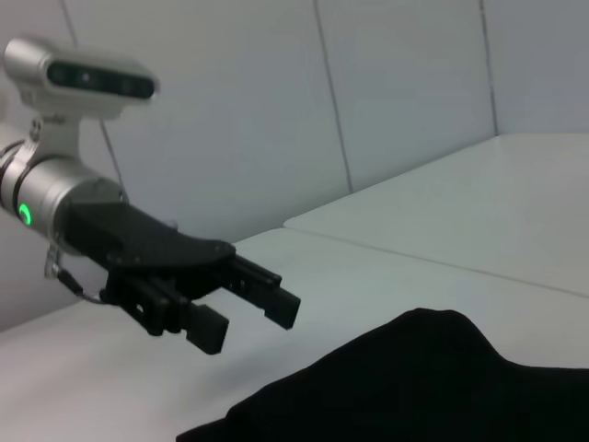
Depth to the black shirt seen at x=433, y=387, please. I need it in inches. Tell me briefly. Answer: The black shirt seen at x=433, y=387 lies at roughly 15.6 in from the camera.
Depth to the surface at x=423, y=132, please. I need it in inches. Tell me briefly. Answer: The surface at x=423, y=132 lies at roughly 43.1 in from the camera.
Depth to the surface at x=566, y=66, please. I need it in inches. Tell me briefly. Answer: The surface at x=566, y=66 lies at roughly 39.9 in from the camera.
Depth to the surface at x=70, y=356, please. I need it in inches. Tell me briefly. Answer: The surface at x=70, y=356 lies at roughly 23.5 in from the camera.
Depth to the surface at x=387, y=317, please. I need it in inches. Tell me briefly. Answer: The surface at x=387, y=317 lies at roughly 20.7 in from the camera.
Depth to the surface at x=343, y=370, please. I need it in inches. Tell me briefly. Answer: The surface at x=343, y=370 lies at roughly 17.0 in from the camera.
